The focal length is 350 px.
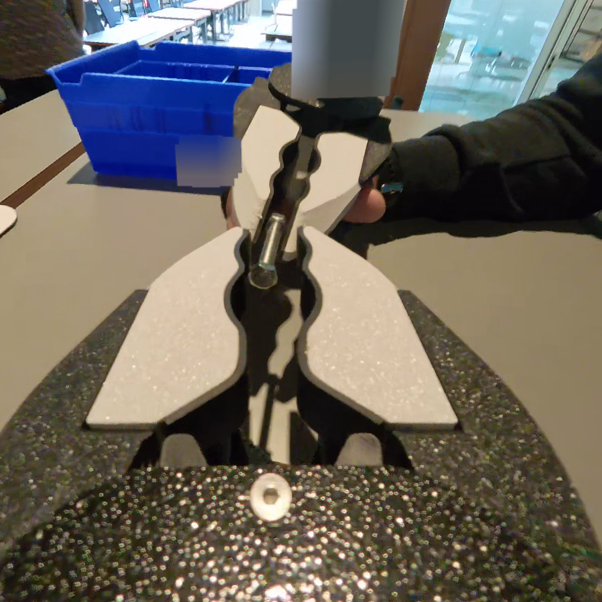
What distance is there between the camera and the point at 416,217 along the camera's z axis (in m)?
0.350

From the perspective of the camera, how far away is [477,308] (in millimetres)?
265

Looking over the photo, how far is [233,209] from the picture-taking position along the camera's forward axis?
0.158 m

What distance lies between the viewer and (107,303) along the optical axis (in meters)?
0.230

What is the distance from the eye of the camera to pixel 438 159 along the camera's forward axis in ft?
1.038

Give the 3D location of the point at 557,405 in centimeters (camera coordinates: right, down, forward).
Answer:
(14.3, 5.6, 21.6)

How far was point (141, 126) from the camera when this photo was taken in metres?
0.313

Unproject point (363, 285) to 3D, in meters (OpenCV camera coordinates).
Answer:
(0.018, -0.005, 0.100)

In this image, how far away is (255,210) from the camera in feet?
0.488

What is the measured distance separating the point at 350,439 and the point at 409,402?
15mm

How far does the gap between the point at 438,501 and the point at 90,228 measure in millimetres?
320

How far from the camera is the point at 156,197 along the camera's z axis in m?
0.329

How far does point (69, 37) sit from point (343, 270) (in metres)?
1.985

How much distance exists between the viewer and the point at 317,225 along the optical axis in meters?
0.156

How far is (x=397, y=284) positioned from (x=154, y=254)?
195 mm

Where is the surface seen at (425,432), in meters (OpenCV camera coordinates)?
(0.022, 0.023, 0.068)

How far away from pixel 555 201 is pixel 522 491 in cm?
37.4
